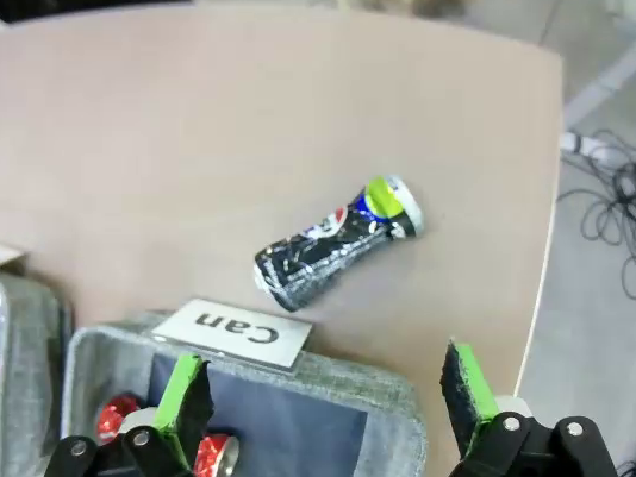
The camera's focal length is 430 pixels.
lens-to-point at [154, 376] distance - 15 inches
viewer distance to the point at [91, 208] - 16 inches
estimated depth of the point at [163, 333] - 12 inches
